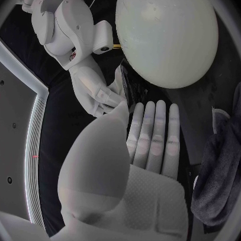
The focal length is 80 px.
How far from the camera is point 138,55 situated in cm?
8.7

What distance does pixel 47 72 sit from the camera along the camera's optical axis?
2.886ft

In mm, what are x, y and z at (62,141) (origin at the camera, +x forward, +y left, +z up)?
(691, 601, -173)

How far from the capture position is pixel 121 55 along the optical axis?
31.23 inches

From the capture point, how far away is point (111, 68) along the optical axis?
77.6 cm

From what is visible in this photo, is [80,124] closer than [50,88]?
Yes

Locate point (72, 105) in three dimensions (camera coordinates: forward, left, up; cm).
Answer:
(78.7, 52.4, 13.6)

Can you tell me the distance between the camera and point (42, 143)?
776 mm

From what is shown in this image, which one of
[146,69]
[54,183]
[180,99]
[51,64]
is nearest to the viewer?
[146,69]

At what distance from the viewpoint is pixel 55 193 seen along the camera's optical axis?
1.763ft

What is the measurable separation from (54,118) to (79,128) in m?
0.506

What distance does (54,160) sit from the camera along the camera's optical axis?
2.143 ft

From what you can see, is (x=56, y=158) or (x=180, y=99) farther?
(x=56, y=158)

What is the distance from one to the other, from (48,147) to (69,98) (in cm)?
56.6

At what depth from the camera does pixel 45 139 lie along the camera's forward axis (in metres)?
0.775

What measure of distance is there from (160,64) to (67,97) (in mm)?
1049

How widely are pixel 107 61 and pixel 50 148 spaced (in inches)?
41.76
